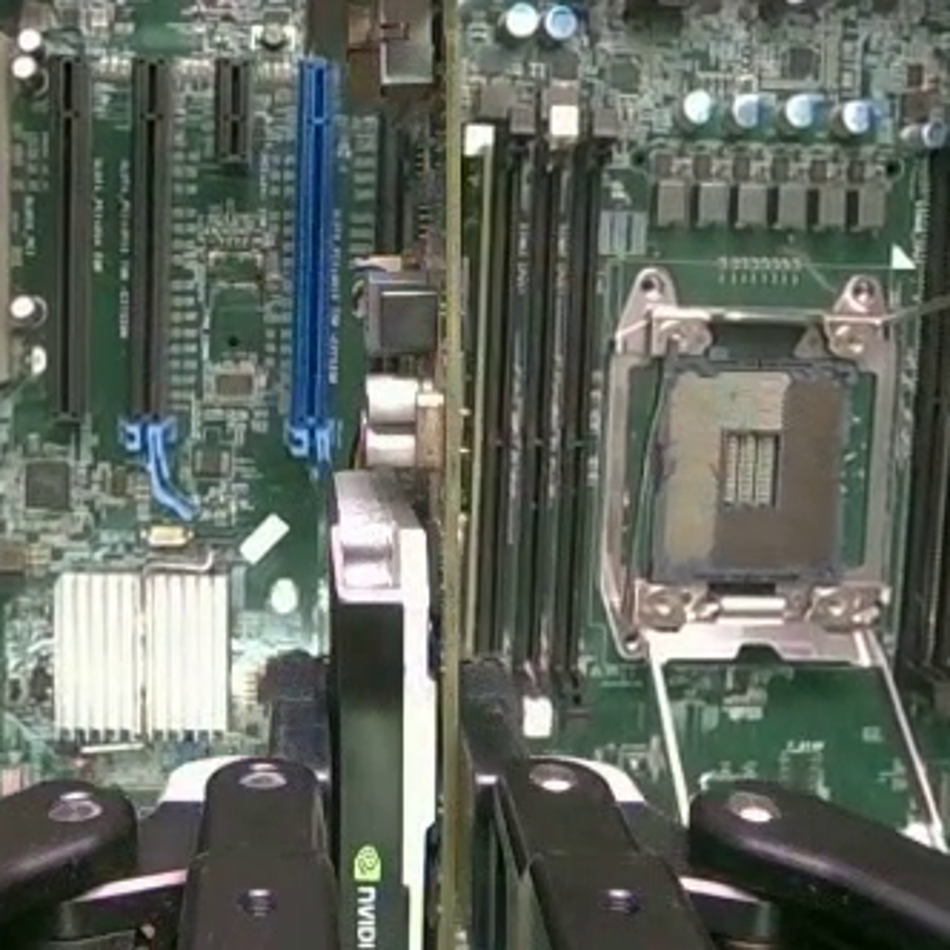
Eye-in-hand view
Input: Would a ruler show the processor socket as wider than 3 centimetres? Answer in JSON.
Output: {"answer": true}
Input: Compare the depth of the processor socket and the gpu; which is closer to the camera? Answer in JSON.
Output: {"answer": "gpu"}
